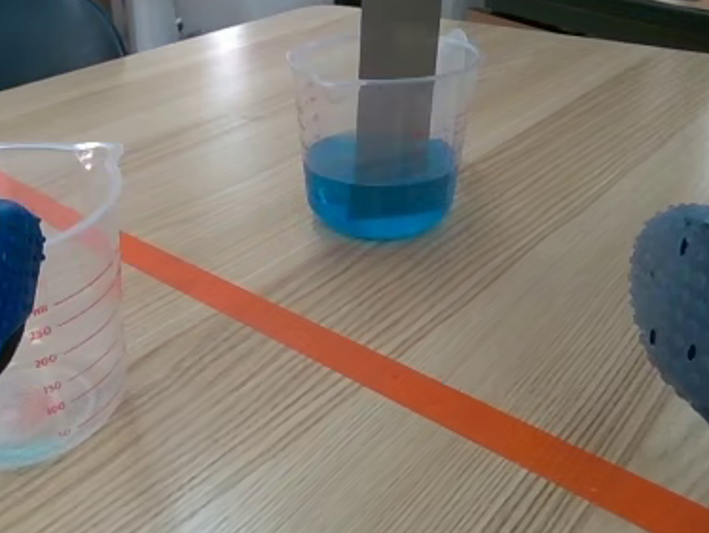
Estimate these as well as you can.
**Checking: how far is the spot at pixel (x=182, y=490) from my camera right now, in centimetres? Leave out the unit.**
23.2

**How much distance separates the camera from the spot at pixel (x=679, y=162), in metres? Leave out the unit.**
0.475

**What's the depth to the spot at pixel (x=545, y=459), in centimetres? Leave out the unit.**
25.0

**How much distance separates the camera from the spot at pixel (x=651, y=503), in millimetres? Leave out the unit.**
236

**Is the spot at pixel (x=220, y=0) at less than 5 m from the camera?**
yes

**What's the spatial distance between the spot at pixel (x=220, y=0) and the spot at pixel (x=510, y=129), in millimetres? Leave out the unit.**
2366

